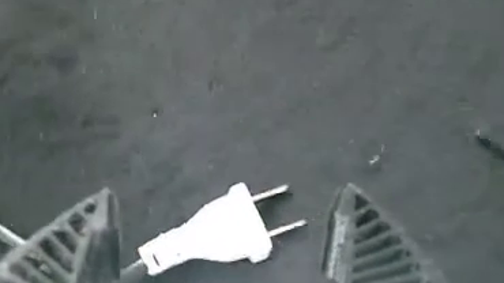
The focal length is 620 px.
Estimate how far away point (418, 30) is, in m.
0.224
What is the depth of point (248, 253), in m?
0.196
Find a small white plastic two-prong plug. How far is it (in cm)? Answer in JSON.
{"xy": [226, 233], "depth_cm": 19.7}
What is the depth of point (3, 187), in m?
0.221
